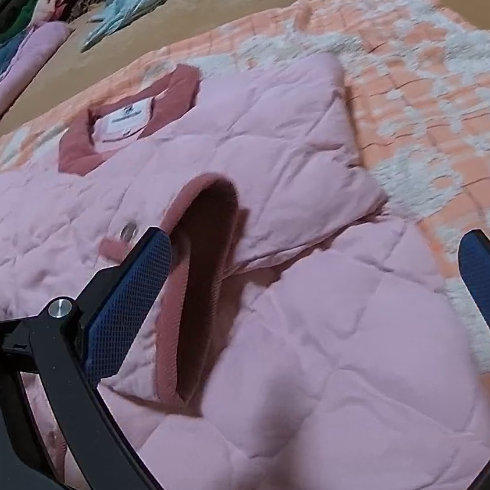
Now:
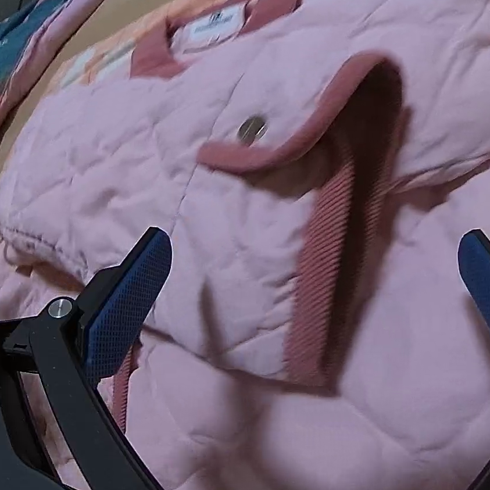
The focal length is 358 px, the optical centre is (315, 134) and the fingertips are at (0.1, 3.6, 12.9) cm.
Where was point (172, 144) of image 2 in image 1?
[83, 238]
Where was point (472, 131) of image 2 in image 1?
[292, 227]
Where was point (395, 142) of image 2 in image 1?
[232, 237]
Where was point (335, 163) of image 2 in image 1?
[180, 256]
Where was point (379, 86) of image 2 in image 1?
[219, 196]
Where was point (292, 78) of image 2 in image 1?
[153, 196]
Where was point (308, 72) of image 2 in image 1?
[165, 191]
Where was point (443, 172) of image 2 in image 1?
[271, 259]
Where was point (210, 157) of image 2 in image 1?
[106, 250]
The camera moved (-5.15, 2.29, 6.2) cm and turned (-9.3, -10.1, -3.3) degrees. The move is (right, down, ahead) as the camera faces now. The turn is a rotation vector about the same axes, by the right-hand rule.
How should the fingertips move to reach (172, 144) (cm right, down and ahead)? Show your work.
Same point in image 1: (83, 238)
Lens distortion: too large to triangulate
Depth by eye ≈ 18.1 cm
Right of the camera ≈ -7.6 cm
Down from the camera ≈ 0.6 cm
From the fingertips = (right, down, depth) - fingertips = (-7.6, 0.6, 18.1) - (0.1, 3.6, 12.9) = (-7.7, -3.0, 5.2) cm
Between the fingers? no
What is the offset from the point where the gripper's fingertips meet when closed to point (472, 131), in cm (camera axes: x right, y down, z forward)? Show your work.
Same point in image 1: (292, 227)
Lens distortion: too large to triangulate
Depth by eye ≈ 15.8 cm
Right of the camera ≈ 7.5 cm
Down from the camera ≈ -0.1 cm
From the fingertips = (right, down, depth) - fingertips = (7.5, -0.1, 15.8) - (0.1, 3.6, 12.9) = (7.4, -3.7, 2.9) cm
Between the fingers? no
